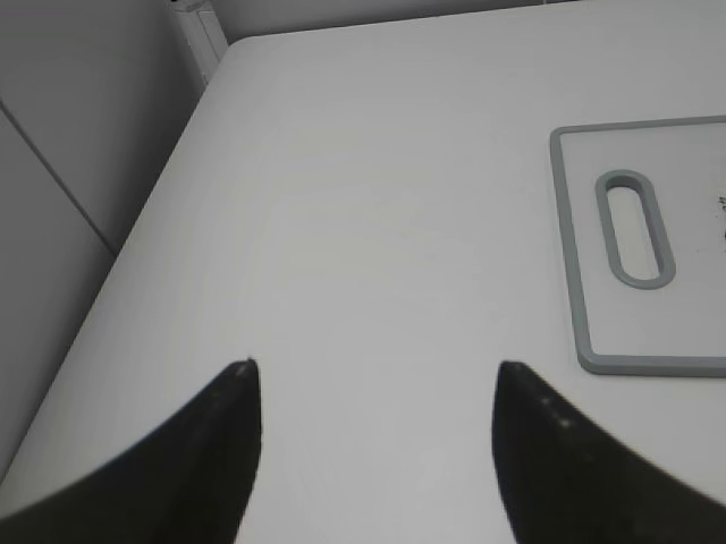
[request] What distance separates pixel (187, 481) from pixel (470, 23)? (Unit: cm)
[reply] approx. 62.0 cm
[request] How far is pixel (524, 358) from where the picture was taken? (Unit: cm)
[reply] approx. 35.3 cm
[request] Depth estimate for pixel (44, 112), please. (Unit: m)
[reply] approx. 0.443 m
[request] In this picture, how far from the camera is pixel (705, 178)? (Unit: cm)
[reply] approx. 41.0 cm
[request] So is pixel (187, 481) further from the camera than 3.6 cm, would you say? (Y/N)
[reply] Y
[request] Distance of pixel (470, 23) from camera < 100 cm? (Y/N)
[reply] Y
